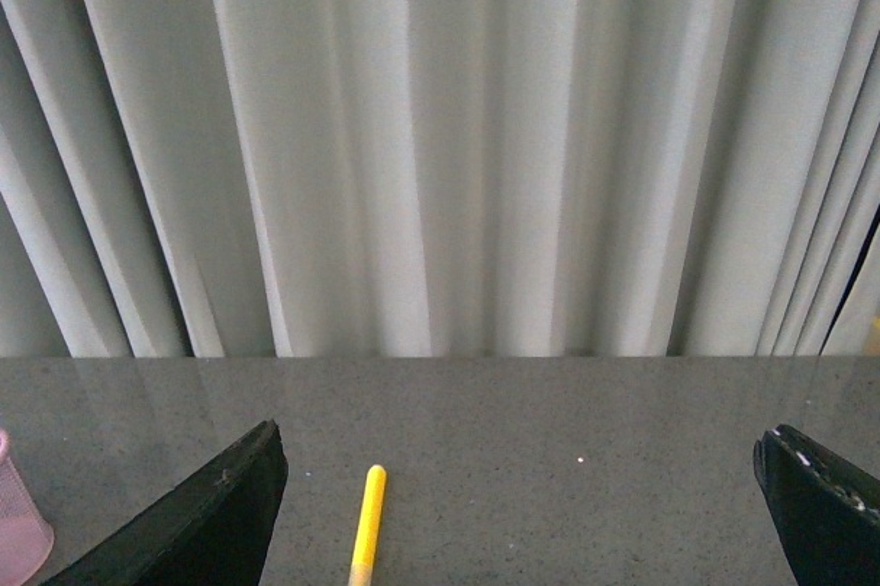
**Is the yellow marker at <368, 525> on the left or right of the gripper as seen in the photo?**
left

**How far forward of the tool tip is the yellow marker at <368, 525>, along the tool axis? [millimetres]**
225

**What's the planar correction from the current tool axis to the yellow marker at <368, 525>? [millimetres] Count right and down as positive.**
[-82, 295]

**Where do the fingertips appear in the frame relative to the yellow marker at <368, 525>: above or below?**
above

